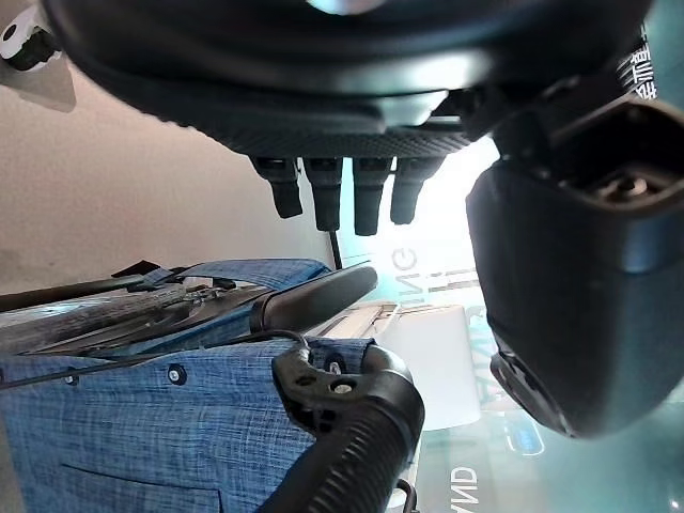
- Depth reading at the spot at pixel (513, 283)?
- 6.5 cm
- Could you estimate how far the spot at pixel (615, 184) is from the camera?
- 5.0 cm
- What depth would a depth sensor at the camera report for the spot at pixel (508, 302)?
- 6.9 cm
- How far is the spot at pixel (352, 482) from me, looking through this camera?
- 8.0 cm
